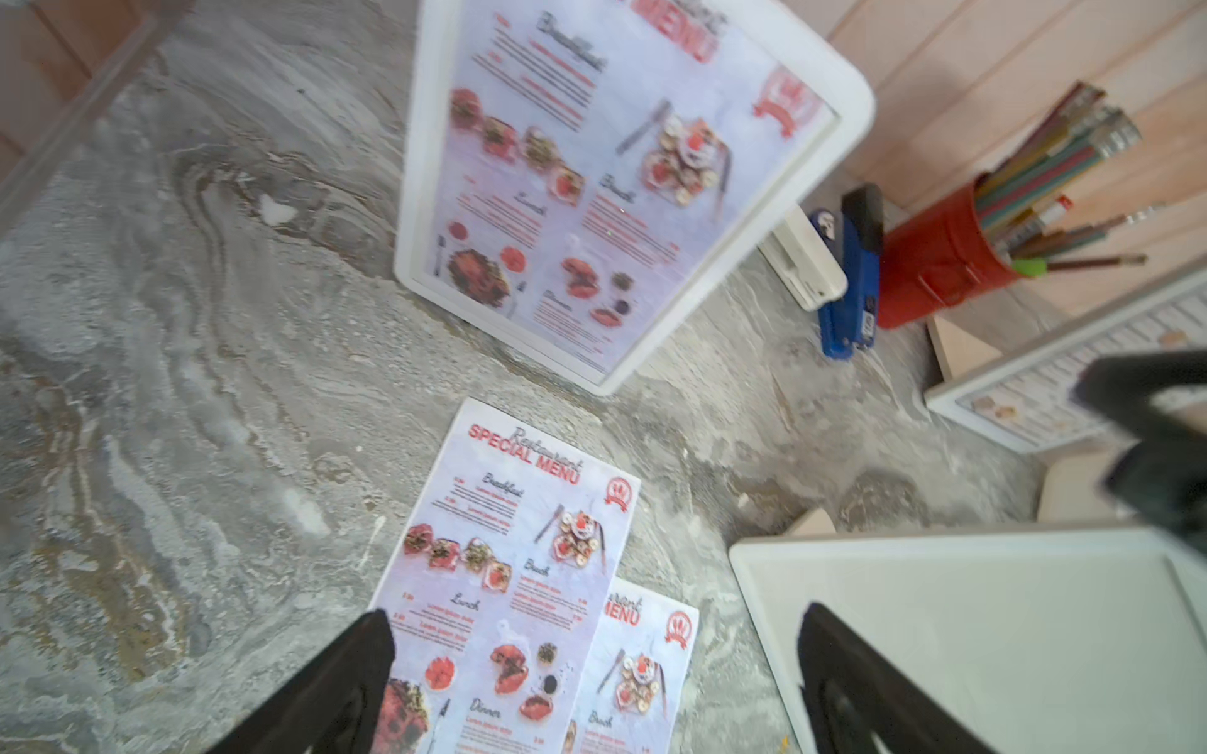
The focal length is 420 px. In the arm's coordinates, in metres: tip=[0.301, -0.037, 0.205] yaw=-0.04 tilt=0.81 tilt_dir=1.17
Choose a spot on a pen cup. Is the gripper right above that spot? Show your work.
Pen cup: pixel (940, 265)
Going straight down, the gripper lands at: (489, 553)
Error right in the picture ≈ 0.354 m
Error up in the picture ≈ 0.212 m
Picture right, in the arm's axes = (cos(yaw), sin(yaw)) = (cos(-0.04), sin(-0.04)) = (0.999, -0.040)
Picture up, in the arm's axes = (-sin(yaw), cos(yaw)) = (0.040, 0.999)
Move = error right × picture right + error up × picture up = 0.354 × (0.999, -0.040) + 0.212 × (0.040, 0.999) = (0.362, 0.198) m
Goal = tip + move = (0.301, -0.037) + (0.362, 0.198) = (0.663, 0.161) m
Length of the move = √(0.362² + 0.198²) = 0.413 m
Lined up (within 0.02 m)? 0.413 ≥ 0.02, so no
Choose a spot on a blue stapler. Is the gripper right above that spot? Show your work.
Blue stapler: pixel (848, 315)
Going straight down, the gripper lands at: (489, 553)
Error right in the picture ≈ 0.306 m
Error up in the picture ≈ 0.183 m
Picture right, in the arm's axes = (cos(yaw), sin(yaw)) = (cos(-0.04), sin(-0.04)) = (0.999, -0.040)
Picture up, in the arm's axes = (-sin(yaw), cos(yaw)) = (0.040, 0.999)
Move = error right × picture right + error up × picture up = 0.306 × (0.999, -0.040) + 0.183 × (0.040, 0.999) = (0.313, 0.171) m
Goal = tip + move = (0.301, -0.037) + (0.313, 0.171) = (0.614, 0.134) m
Length of the move = √(0.313² + 0.171²) = 0.357 m
Lined up (within 0.02 m)? 0.357 ≥ 0.02, so no
